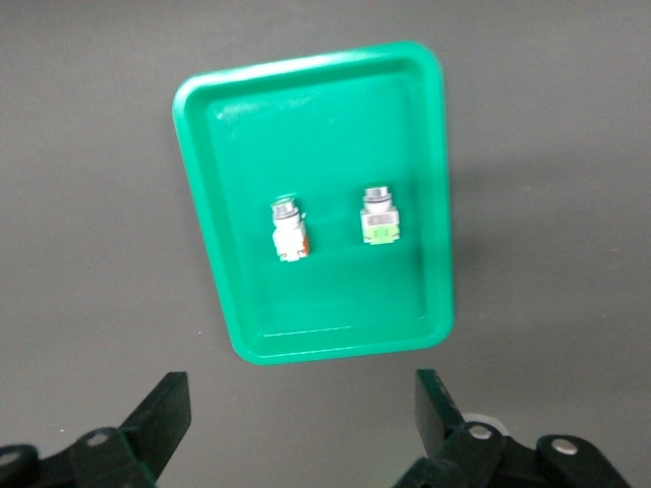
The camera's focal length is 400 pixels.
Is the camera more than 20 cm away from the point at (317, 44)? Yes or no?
Yes
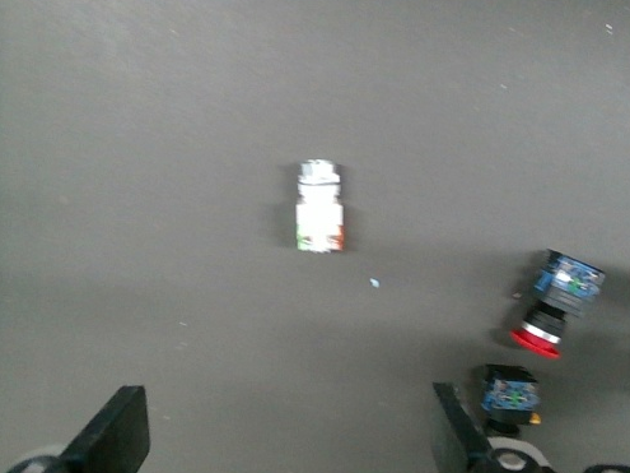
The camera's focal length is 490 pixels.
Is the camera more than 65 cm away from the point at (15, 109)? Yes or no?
No
